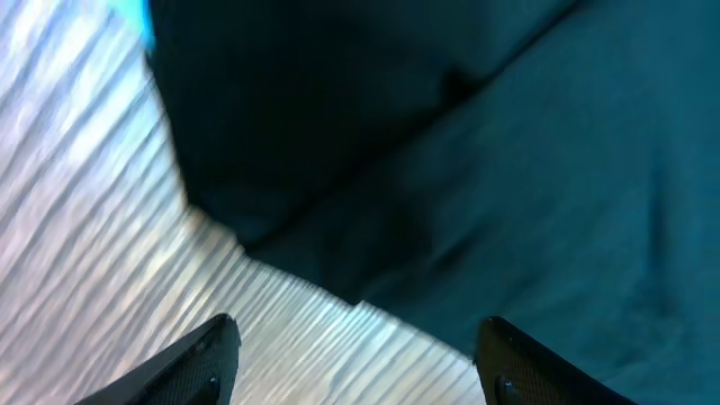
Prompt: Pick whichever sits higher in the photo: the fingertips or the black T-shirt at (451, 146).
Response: The black T-shirt at (451, 146)

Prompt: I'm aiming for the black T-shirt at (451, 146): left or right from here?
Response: Right

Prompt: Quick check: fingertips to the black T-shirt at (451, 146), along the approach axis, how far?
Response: Approx. 60 mm

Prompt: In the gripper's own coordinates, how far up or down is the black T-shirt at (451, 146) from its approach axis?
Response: Up by 33 mm

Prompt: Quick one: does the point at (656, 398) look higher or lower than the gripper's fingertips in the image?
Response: Lower

